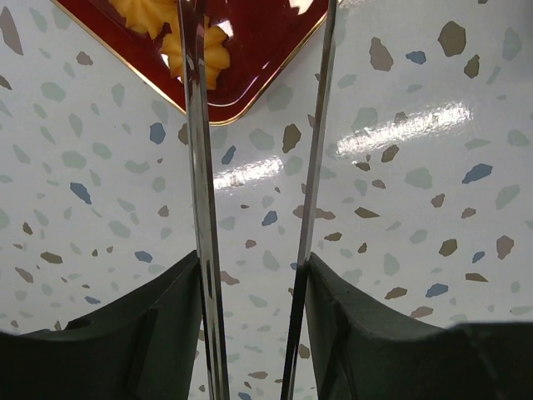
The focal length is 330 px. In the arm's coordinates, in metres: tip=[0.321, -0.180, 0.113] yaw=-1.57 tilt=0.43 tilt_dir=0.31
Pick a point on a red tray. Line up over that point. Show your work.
Red tray: at (267, 31)
Spot straight below the gripper: (277, 179)
Offset right in the image ≈ -0.007 m
Offset up in the image ≈ 0.097 m
Image right, in the arm's axes = (cos(yaw), sin(yaw)) = (cos(-1.57), sin(-1.57)) = (0.001, -1.000)
Image up, in the arm's axes = (-sin(yaw), cos(yaw)) = (1.000, 0.001)
Move = offset right × image right + offset up × image up = -0.007 × (0.001, -1.000) + 0.097 × (1.000, 0.001) = (0.097, 0.007) m
Goal = tip + move = (0.321, -0.180) + (0.097, 0.007) = (0.418, -0.173) m
Length of the move = √(0.097² + 0.007²) = 0.097 m
Already lined up (within 0.02 m)? 0.097 ≥ 0.02, so no
